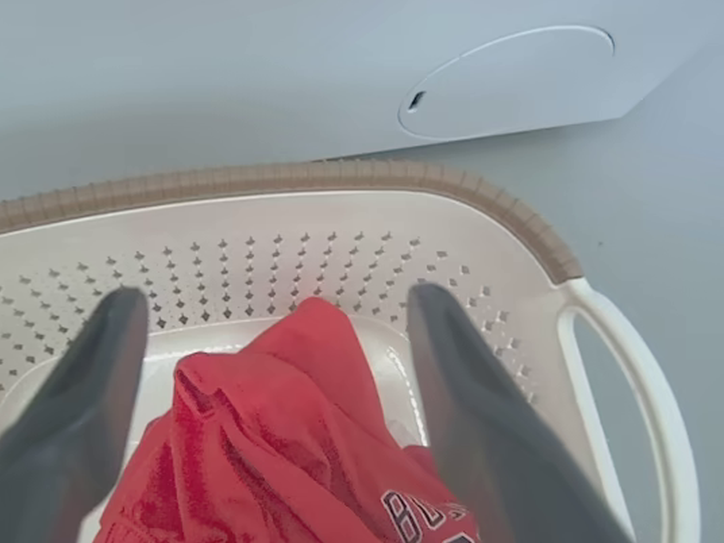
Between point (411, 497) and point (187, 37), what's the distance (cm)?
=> 21.6 centimetres
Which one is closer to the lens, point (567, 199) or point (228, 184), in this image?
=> point (228, 184)
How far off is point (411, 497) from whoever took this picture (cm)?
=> 29.5 centimetres
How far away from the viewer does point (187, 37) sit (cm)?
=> 25.9 centimetres
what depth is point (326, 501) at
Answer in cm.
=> 27.4 centimetres
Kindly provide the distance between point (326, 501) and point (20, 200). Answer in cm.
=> 17.1 centimetres
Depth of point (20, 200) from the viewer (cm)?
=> 24.4 centimetres
